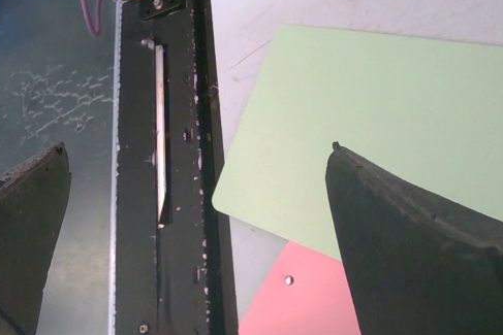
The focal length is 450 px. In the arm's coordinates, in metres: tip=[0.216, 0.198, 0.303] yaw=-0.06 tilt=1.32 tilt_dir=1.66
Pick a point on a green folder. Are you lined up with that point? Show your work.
Green folder: pixel (498, 124)
Spot straight below the gripper: (367, 236)
Offset right in the image ≈ 0.115 m
Offset up in the image ≈ 0.081 m
Image right, in the arm's axes = (cos(yaw), sin(yaw)) = (cos(-0.06), sin(-0.06)) = (0.998, -0.060)
Image up, in the arm's axes = (-sin(yaw), cos(yaw)) = (0.060, 0.998)
Move = offset right · image right + offset up · image up = 0.115 · (0.998, -0.060) + 0.081 · (0.060, 0.998) = (0.120, 0.074) m
Target = tip + move = (0.216, 0.198) + (0.120, 0.074) = (0.336, 0.272) m
Length of the move = √(0.120² + 0.074²) = 0.141 m
Lined up (within 0.02 m)? 0.141 ≥ 0.02, so no
